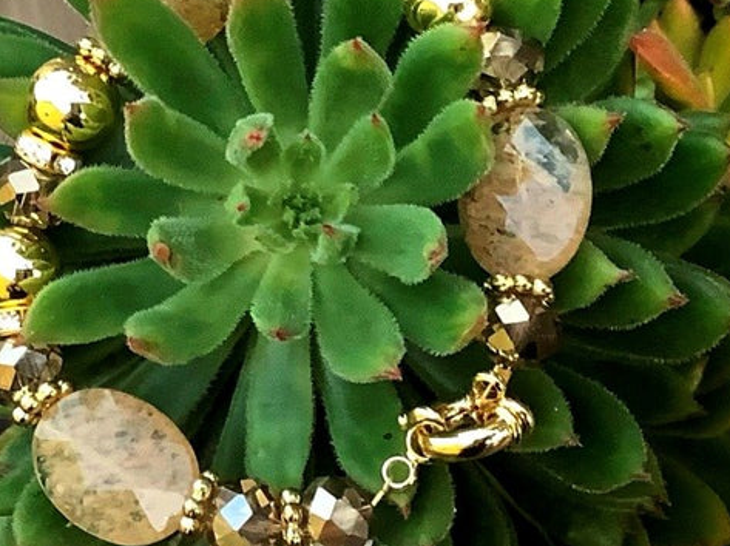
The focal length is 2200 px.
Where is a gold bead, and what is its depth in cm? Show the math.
Position in the image: (71, 102)
Opposite edges: (36, 73), (105, 133)
Size in pixels = √((105 - 36)² + (133 - 73)²) = 91 px
Actual size ≈ 1.0 cm
Distance = focal length · actual size / size in pixels = 2200 · 1.0 / 91 = 24.2 cm
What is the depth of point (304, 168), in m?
0.249
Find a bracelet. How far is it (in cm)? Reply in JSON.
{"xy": [147, 444], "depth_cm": 23.7}
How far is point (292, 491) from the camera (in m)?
0.238
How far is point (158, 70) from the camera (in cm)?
24.6
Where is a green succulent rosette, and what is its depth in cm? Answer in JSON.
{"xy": [378, 310], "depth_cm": 23.8}
